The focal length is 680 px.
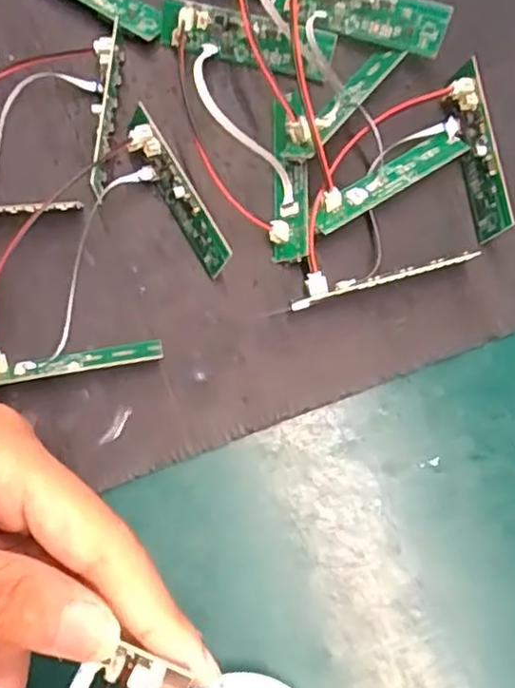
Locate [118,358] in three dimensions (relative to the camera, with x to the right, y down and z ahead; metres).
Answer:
(-0.059, 0.006, 0.288)

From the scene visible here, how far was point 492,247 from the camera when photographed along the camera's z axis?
1.025 ft

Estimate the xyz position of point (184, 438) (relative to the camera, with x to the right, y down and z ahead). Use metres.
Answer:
(-0.032, 0.041, 0.294)

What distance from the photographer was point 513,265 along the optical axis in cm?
31.5

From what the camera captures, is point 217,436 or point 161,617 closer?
point 161,617

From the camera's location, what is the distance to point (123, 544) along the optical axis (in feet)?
0.571

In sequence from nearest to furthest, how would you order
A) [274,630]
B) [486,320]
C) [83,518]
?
[83,518] < [274,630] < [486,320]

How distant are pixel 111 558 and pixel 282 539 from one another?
13.1 centimetres

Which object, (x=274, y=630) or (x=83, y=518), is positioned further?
(x=274, y=630)

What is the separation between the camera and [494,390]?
30.9 cm

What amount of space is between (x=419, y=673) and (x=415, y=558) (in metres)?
0.046

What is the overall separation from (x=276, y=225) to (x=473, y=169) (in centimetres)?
9.4

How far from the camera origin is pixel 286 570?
0.288 m

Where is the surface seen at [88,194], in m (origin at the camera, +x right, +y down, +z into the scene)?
(-0.074, -0.066, 0.297)

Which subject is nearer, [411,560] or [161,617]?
[161,617]

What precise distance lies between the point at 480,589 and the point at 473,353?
0.101 meters

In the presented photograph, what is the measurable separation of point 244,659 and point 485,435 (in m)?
0.139

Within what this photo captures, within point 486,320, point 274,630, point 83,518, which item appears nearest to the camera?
point 83,518

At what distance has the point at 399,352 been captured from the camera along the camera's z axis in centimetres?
30.5

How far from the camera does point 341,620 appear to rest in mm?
287

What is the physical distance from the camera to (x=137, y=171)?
1.001 feet

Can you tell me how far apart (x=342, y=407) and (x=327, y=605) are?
84 mm

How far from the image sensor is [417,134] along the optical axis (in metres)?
0.321
